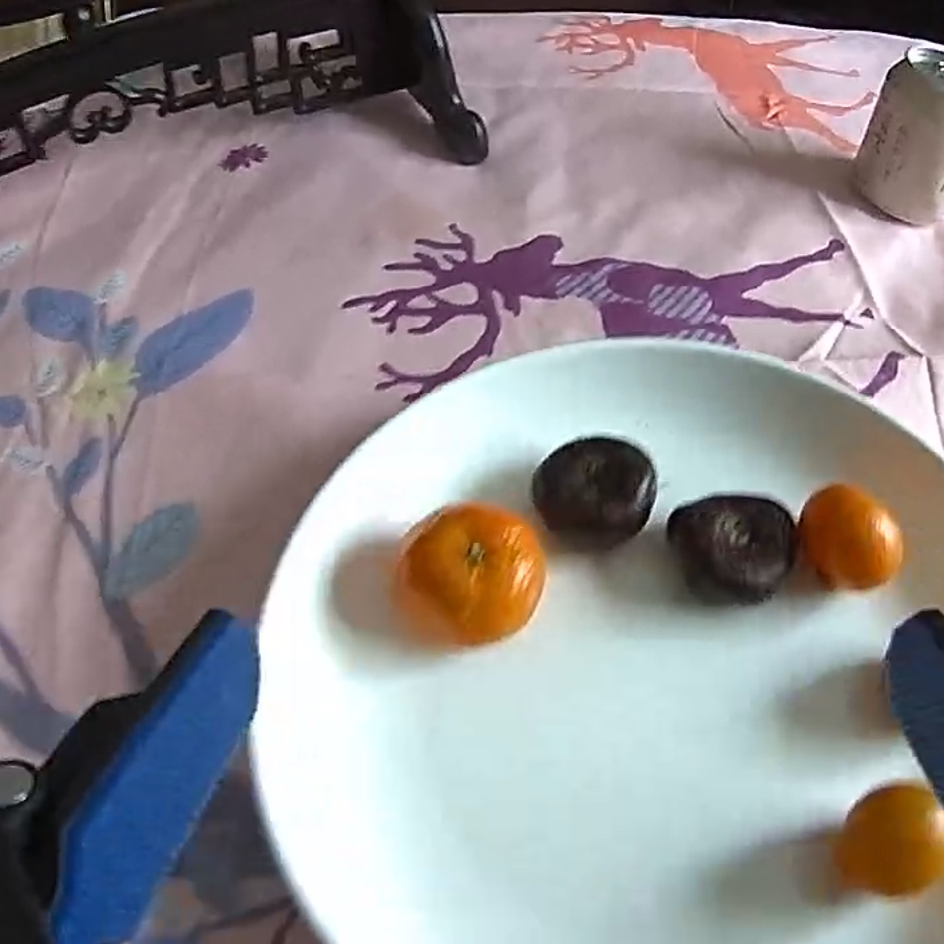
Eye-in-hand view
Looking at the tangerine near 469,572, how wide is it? 4 cm
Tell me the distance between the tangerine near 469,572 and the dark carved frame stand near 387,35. 33 cm
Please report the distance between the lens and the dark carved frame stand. 43 cm
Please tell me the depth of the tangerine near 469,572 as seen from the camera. 23 cm
